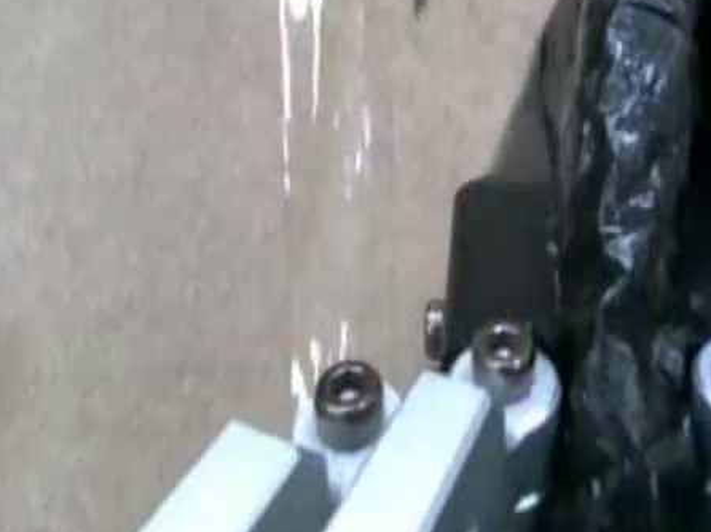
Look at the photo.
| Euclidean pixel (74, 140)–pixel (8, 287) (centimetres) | 5.7 |
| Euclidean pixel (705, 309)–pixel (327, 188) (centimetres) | 30.6 |
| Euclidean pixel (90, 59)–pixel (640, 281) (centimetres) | 36.1 |
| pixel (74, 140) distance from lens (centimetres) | 39.4 |
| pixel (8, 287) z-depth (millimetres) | 375 |
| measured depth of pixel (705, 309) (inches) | 3.6 |
